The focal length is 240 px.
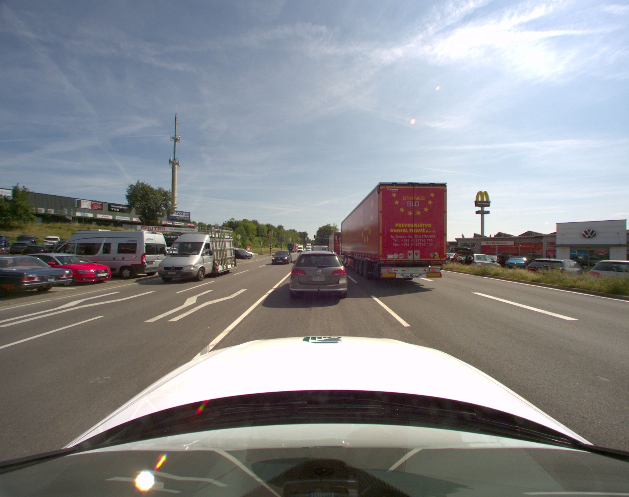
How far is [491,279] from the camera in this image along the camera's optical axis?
11384 mm

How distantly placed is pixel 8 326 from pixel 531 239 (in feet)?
133

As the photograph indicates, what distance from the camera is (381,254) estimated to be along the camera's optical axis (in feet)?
29.2

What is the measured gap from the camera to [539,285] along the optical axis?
9.38m

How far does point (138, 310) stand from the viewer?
6225 mm

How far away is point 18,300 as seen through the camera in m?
7.41

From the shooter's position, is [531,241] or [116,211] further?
[116,211]

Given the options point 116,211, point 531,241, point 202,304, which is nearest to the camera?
point 202,304

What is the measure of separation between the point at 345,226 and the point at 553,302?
14.0 m

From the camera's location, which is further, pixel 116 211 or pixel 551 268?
pixel 116 211

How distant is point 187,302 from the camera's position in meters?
6.91

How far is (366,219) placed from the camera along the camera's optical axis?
425 inches

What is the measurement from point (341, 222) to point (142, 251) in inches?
597

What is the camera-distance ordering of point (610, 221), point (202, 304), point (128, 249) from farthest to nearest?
1. point (610, 221)
2. point (128, 249)
3. point (202, 304)

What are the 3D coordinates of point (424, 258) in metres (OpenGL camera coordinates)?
(3.96, -0.44, -8.82)

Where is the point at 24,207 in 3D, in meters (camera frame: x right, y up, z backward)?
(-55.84, 7.40, -44.66)

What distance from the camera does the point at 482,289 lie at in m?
8.72

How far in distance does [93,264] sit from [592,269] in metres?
22.1

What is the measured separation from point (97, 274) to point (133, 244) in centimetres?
224

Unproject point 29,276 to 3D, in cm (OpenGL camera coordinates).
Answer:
(-994, -101, -809)

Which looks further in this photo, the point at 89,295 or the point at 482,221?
the point at 482,221

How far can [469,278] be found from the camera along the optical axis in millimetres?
11811

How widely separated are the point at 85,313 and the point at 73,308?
3.72 feet
